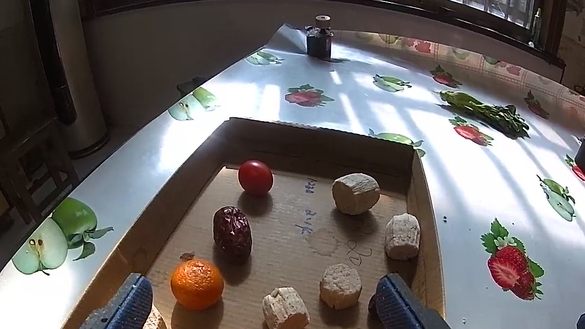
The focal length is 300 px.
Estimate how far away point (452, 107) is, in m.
0.448
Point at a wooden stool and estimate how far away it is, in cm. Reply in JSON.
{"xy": [40, 139], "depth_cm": 110.0}
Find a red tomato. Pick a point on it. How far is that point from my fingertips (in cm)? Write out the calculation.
Where the fingertips would meet: pixel (264, 270), depth ≈ 13.1 cm
Red tomato: pixel (256, 178), depth ≈ 26.0 cm
Forward = object depth - fingertip depth = 26.0 - 13.1 = 12.9 cm
Right of the fingertips ≈ -0.7 cm
Down from the fingertips ≈ -4.6 cm
Straight-line distance = √(forward² + right² + down²) = √(12.9² + (-0.7)² + (-4.6)²) = 13.7 cm
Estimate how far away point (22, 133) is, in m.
1.071
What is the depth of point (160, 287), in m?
0.202
